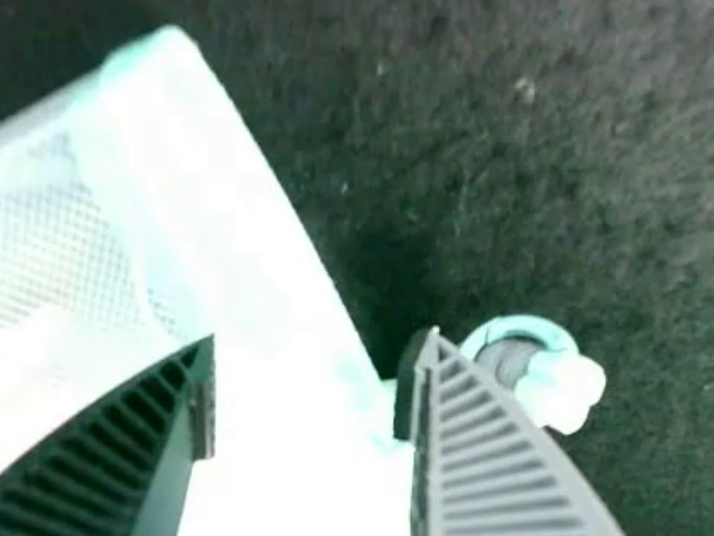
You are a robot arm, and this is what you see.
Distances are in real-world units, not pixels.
Question: Kindly provide the distance between pixel x=333, y=204 and pixel x=640, y=346. Tell me briefly.
Answer: Around 3.1 inches.

Question: How far off is pixel x=640, y=346 from whoever took this picture? Answer in a sentence.
Answer: It's 7.2 inches away.

Question: What's the z-distance of pixel x=472, y=58 from the camera? Tell me briefly.
Answer: Close to 5.7 inches.

Question: Could you estimate how far pixel x=312, y=516 is from the camera? Tell me briefly.
Answer: 7.1 inches.

Question: Tell me the distance from the viewpoint to pixel x=518, y=475. Answer in a sentence.
Answer: Pixel x=518, y=475 sits about 4.0 inches away.

